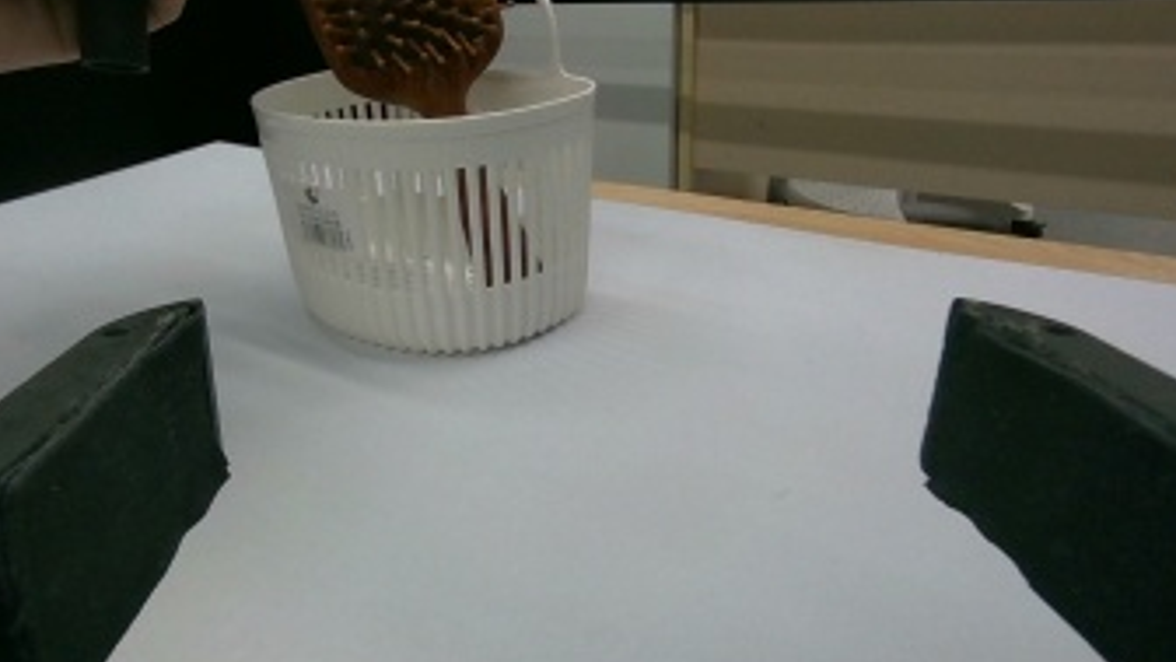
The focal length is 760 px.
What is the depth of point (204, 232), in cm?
48.7
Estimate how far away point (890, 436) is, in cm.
25.3
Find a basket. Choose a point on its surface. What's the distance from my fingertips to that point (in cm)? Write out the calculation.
Where the fingertips would meet: pixel (562, 324), depth ~ 11.2 cm
Basket: pixel (435, 208), depth ~ 29.1 cm
Forward = object depth - fingertip depth = 29.1 - 11.2 = 17.9 cm
Right of the fingertips ~ -3.4 cm
Down from the fingertips ~ -3.4 cm
Distance = sqrt(forward**2 + right**2 + down**2) = sqrt(17.9**2 + (-3.4)**2 + (-3.4)**2) = 18.5 cm
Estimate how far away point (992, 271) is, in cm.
36.4
